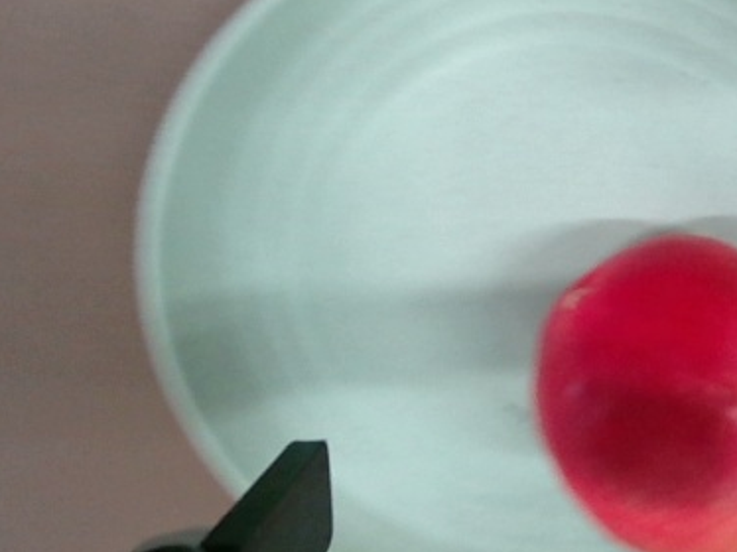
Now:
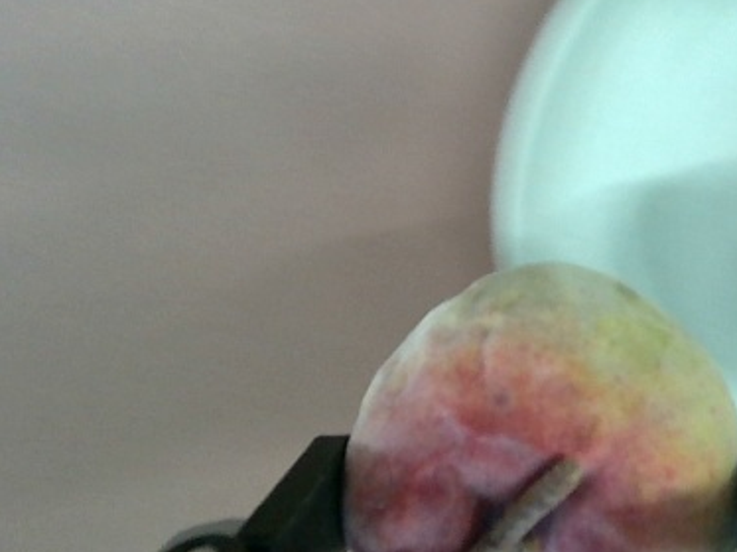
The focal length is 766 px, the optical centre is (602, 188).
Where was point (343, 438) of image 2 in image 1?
on the gripper
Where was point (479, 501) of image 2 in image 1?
out of view
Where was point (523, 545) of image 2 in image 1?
out of view
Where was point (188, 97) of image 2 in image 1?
out of view
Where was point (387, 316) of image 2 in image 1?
[51, 307]
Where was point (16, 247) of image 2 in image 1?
out of view
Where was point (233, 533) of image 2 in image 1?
on the gripper
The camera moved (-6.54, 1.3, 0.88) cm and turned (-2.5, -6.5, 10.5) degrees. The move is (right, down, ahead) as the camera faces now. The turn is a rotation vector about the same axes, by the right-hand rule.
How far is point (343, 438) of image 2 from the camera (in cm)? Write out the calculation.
In image 1: it moves with the camera, so can't triangulate
Estimated depth ≈ 15.2 cm
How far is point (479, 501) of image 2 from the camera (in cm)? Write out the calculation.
In image 1: out of view, so can't triangulate
Estimated depth ≈ 12.7 cm
